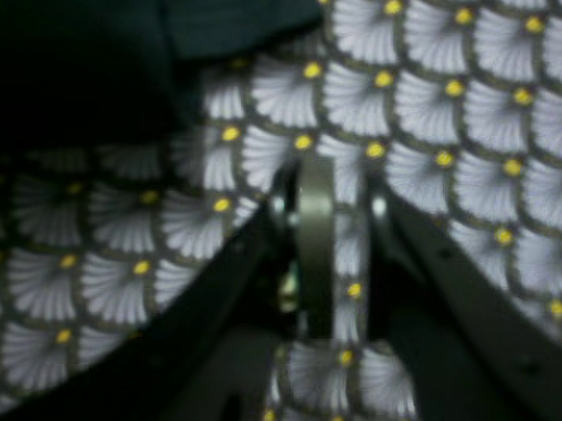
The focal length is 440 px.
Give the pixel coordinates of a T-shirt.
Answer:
(33, 20)

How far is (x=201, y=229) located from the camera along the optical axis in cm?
16.9

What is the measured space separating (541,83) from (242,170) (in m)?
0.117

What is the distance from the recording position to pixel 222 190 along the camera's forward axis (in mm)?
168

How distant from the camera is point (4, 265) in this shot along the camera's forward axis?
175 mm

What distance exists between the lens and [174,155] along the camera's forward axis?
169 millimetres

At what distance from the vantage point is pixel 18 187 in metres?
0.173

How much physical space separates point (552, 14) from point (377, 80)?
0.224 ft

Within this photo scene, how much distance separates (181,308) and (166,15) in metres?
0.123

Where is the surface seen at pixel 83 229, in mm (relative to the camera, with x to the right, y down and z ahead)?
(-71, 7, 172)

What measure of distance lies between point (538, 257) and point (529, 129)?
0.050 m

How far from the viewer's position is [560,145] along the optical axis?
0.501 ft

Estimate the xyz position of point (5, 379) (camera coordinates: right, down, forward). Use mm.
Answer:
(-102, 64, 177)

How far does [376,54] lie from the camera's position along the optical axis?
158 mm

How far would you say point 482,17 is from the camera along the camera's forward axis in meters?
0.151
